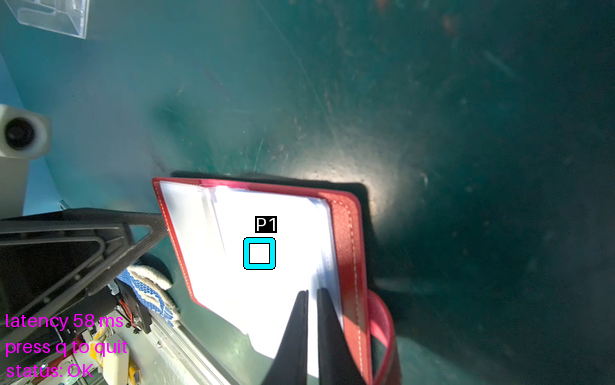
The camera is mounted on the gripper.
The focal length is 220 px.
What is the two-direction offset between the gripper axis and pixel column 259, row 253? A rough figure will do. left 3 cm, up 1 cm
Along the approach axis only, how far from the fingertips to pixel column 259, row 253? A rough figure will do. 2 cm
